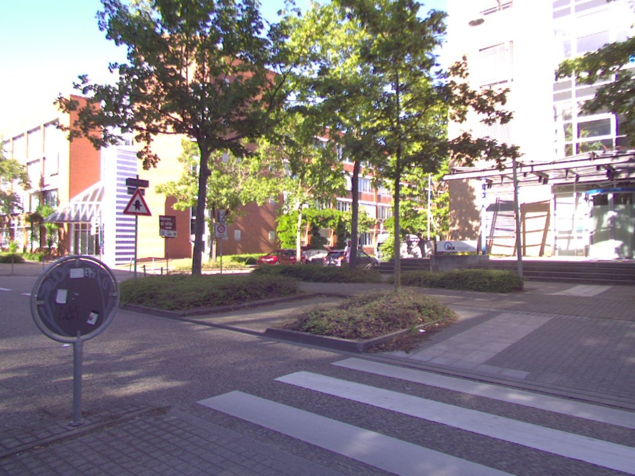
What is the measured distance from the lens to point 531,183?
20.9 metres

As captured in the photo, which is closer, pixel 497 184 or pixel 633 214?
pixel 633 214

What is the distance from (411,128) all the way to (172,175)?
112ft

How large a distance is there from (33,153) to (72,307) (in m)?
45.1

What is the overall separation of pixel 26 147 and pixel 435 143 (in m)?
53.1

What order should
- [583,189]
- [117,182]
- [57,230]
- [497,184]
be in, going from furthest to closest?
[57,230]
[117,182]
[497,184]
[583,189]

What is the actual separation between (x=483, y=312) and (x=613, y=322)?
2243mm

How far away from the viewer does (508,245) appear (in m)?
23.2

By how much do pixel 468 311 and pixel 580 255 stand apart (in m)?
13.5

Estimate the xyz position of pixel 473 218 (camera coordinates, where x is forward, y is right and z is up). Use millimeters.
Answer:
(24349, 8167, 1002)

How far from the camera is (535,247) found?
22.4m

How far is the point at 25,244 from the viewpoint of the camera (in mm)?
49983

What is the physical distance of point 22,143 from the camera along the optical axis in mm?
51487

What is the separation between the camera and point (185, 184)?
3401 centimetres

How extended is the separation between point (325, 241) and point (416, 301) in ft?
141

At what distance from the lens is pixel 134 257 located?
35.2m

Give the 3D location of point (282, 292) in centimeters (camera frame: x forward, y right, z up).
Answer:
(1250, -95, -143)

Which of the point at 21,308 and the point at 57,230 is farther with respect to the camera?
the point at 57,230

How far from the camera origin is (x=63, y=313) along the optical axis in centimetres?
1087

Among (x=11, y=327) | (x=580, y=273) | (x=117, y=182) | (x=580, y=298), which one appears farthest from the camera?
(x=117, y=182)

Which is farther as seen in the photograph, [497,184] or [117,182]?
[117,182]

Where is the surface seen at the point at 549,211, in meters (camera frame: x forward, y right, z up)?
(22.01, 10.98, 1.20)

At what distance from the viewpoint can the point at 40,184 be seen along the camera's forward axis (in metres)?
47.3
